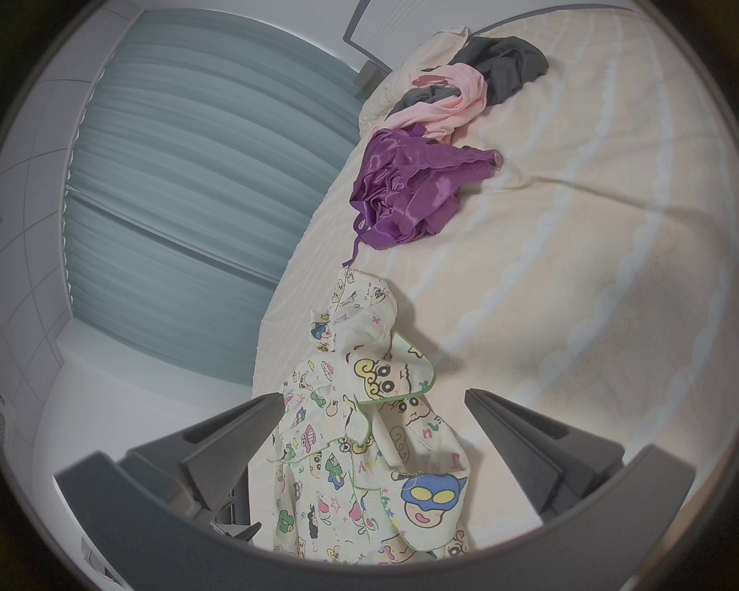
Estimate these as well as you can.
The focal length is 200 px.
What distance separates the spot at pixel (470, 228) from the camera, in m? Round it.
0.20 meters
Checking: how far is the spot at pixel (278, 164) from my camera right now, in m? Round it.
1.14 meters
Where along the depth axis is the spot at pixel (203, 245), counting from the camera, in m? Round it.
1.24 meters
